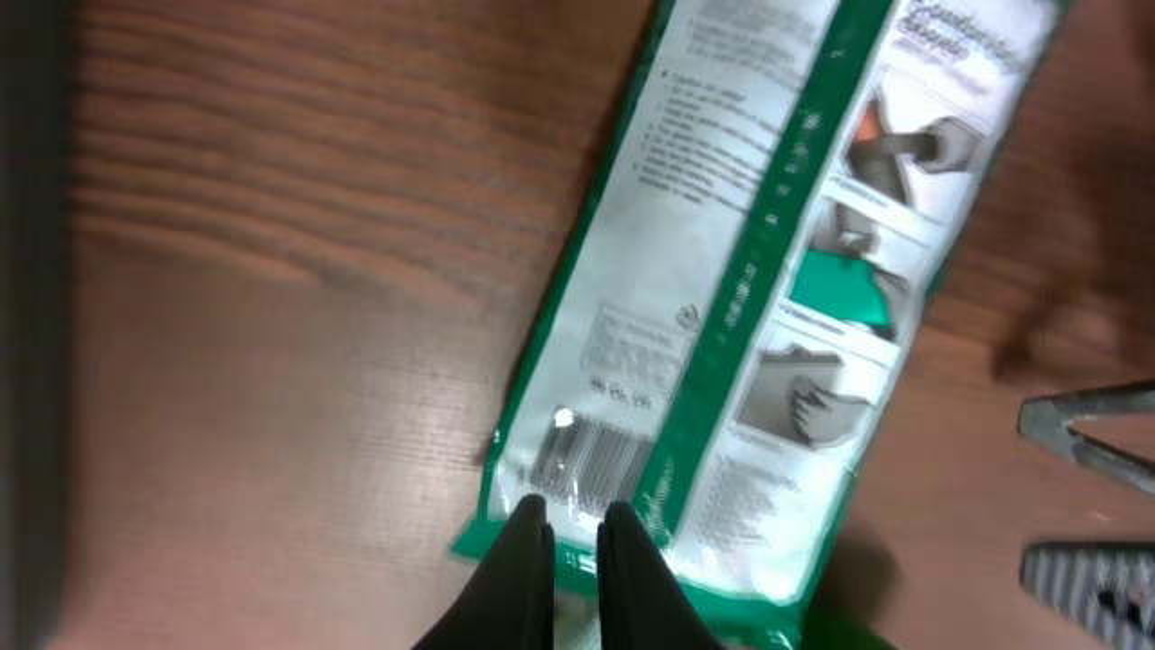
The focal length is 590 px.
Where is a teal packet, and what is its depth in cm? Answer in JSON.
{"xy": [816, 114], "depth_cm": 19.5}
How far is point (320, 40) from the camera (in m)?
0.196
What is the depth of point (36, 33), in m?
0.179
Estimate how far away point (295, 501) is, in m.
0.235
